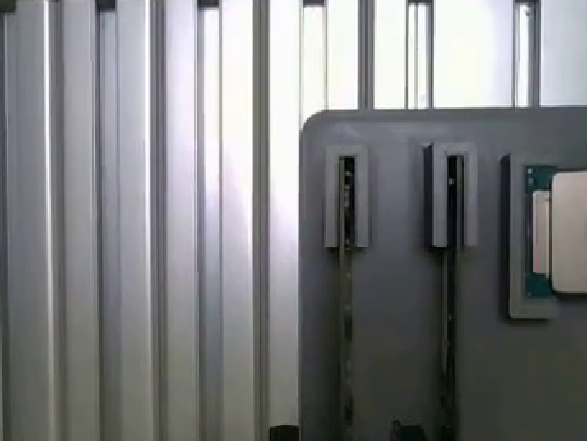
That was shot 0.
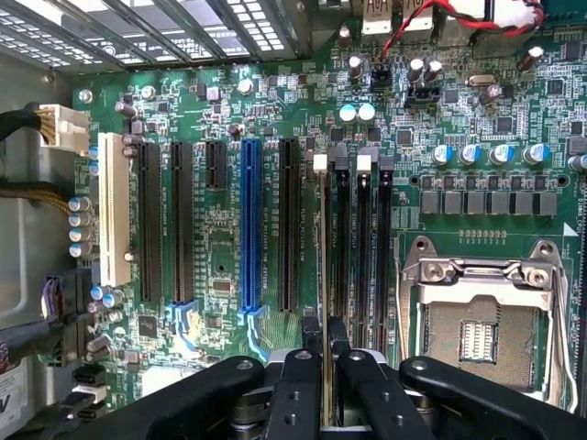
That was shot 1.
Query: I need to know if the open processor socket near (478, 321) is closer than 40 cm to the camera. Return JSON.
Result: {"answer": true}
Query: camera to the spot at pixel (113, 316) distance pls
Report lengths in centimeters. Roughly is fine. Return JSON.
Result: {"answer_cm": 22}
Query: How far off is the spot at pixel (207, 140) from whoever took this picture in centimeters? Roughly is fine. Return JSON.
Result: {"answer_cm": 20}
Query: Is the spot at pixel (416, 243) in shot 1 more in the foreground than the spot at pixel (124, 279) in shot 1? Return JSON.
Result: {"answer": true}
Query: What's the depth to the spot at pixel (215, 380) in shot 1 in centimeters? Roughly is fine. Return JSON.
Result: {"answer_cm": 9}
